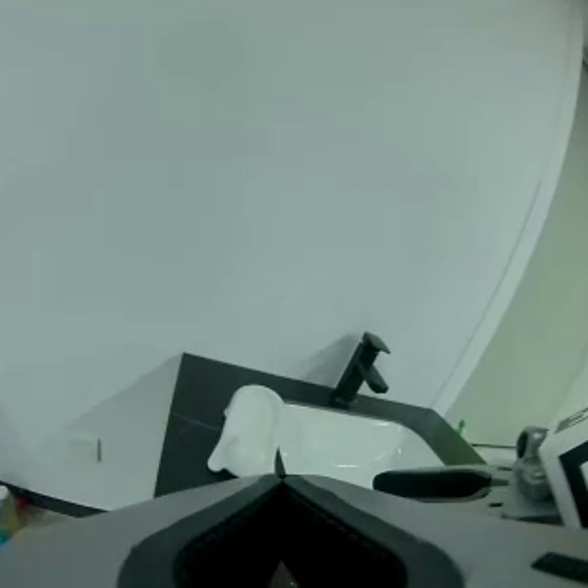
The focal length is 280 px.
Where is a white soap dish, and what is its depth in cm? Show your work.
Location: (246, 430)
Edges: (223, 424), (280, 439)
Span in pixels = √((280 − 223)² + (439 − 424)²) = 59 px
Real span ≈ 8.4 cm
Distance = focal length × real span ÷ span in pixels = 280 × 8.4 ÷ 59 = 39.9 cm
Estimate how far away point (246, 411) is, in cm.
40.0
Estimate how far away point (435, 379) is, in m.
0.784
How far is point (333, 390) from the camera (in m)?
0.697
